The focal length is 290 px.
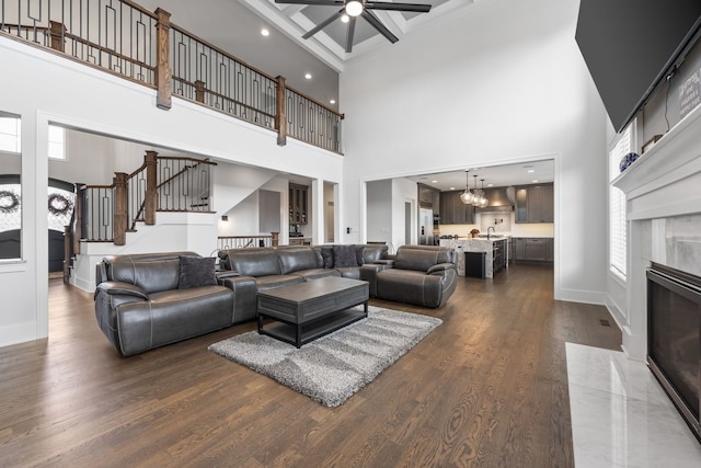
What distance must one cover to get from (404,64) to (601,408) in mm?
6467

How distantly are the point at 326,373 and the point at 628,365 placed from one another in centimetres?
237

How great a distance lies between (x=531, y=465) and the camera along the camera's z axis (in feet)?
4.51

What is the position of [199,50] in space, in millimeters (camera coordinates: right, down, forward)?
(-3205, -3893, 6238)

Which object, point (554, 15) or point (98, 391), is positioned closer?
point (98, 391)

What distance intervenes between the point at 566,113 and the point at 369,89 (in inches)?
157

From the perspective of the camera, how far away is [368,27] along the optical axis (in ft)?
20.4

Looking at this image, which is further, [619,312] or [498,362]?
[619,312]

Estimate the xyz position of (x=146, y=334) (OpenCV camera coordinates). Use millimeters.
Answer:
(-1812, 894, 2600)

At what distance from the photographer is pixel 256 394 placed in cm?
198

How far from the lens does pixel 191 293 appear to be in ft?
10.0

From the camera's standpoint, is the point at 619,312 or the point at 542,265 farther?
the point at 542,265

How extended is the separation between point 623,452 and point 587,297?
3628 millimetres

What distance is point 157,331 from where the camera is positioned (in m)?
2.67

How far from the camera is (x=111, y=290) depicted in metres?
2.55

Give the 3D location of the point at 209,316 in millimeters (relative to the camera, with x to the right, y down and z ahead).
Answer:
(-1469, 857, 3059)

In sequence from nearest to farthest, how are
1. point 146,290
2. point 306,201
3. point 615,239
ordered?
point 146,290
point 615,239
point 306,201

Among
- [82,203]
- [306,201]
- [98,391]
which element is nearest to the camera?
[98,391]

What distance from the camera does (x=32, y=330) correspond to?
2.94m

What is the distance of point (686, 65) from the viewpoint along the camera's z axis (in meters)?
1.92

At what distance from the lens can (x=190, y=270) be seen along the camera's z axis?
3.40m

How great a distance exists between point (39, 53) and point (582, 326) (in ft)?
21.3

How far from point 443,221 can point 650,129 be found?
843cm
